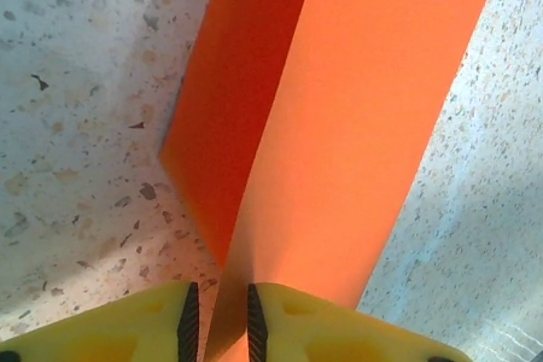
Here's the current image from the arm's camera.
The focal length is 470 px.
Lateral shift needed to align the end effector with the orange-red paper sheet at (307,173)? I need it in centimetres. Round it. 2 centimetres to the right
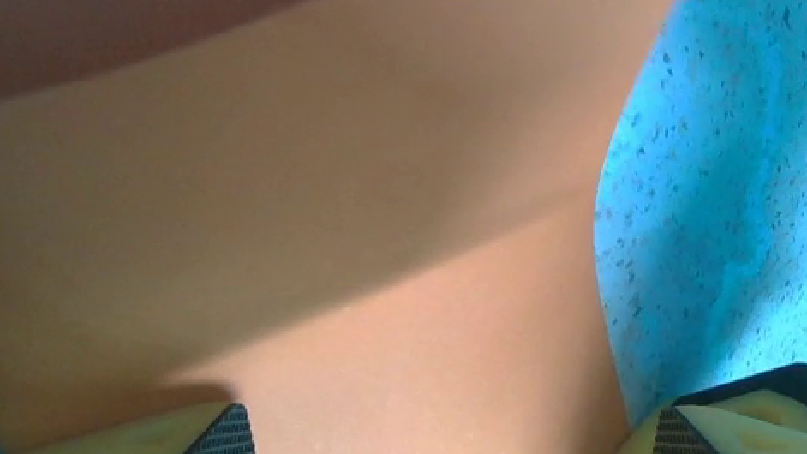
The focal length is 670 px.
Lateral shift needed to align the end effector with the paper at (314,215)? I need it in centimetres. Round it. 2 centimetres to the left
